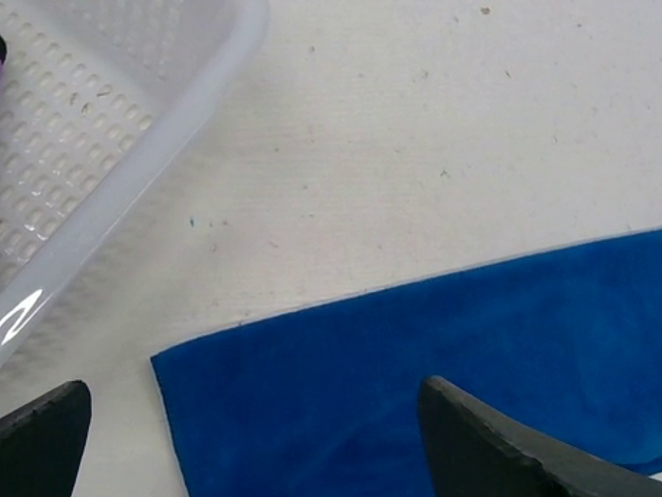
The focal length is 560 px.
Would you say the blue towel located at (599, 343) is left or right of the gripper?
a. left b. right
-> b. right
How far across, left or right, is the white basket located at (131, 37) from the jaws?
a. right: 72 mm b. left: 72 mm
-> b. left: 72 mm
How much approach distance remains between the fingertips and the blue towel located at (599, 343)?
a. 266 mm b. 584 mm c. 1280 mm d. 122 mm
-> d. 122 mm
